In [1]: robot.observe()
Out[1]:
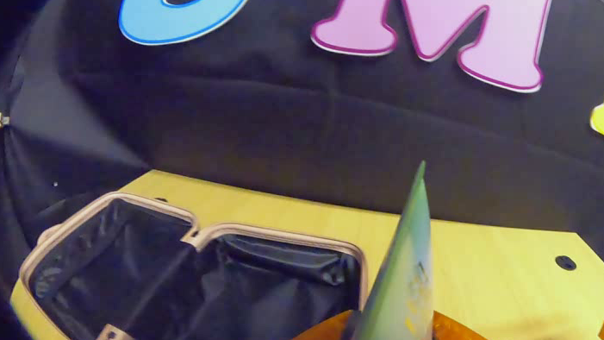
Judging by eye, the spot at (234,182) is 22.7 in from the camera.
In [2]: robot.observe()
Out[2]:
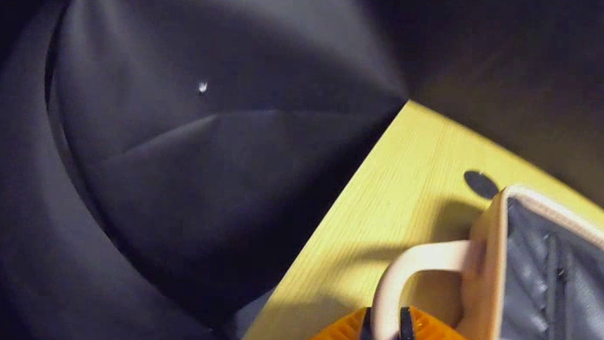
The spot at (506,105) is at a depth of 10.7 in.
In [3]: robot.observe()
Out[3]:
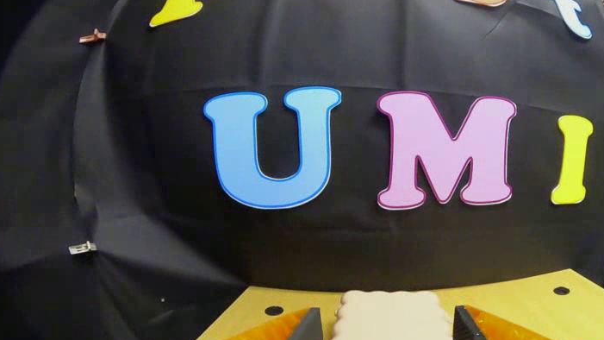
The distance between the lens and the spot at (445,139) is 23.4 in.
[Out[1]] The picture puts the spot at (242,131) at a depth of 19.4 in.
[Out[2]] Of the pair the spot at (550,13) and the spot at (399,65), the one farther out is the spot at (399,65).
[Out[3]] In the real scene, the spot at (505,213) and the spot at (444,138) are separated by 11.6 in, point to point.
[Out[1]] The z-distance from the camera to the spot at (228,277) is 13.8 in.
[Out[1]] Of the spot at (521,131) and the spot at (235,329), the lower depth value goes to the spot at (235,329).
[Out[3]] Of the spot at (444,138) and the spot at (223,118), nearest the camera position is the spot at (444,138).
